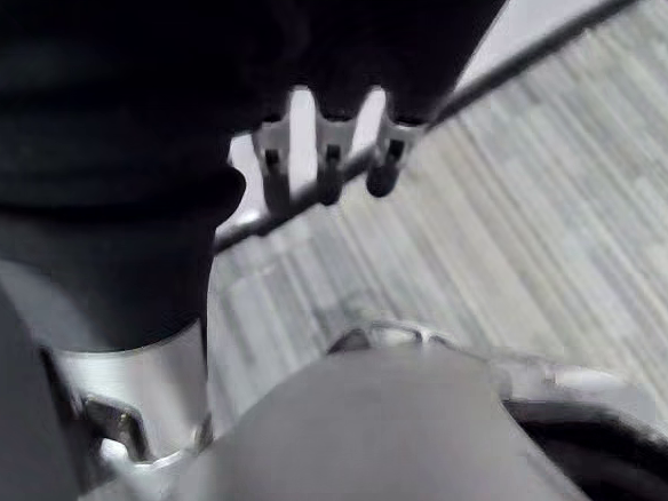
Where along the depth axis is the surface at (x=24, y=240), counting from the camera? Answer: 3.7 inches
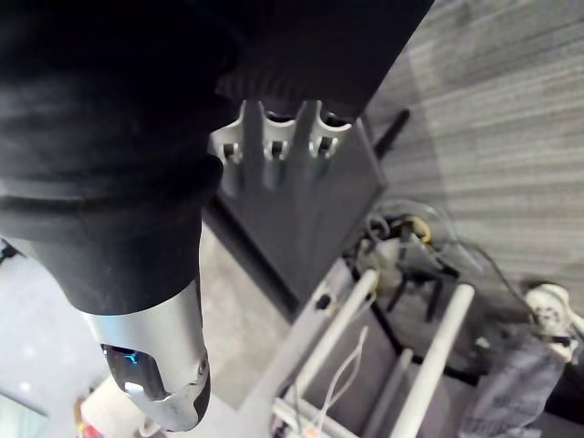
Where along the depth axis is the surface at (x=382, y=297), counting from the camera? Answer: 49.2 inches
